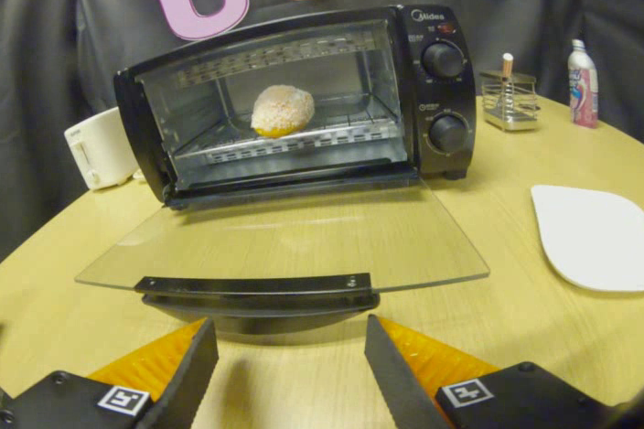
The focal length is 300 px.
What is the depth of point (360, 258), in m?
0.221
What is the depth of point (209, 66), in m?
0.282
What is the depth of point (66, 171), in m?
0.793
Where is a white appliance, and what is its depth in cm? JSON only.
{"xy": [101, 149], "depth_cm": 49.2}
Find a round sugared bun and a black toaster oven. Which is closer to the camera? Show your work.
Round sugared bun: pixel (282, 110), depth ≈ 26.4 cm
Black toaster oven: pixel (432, 94), depth ≈ 22.2 cm
Comparison: 22.2 < 26.4
Closer to the camera: black toaster oven
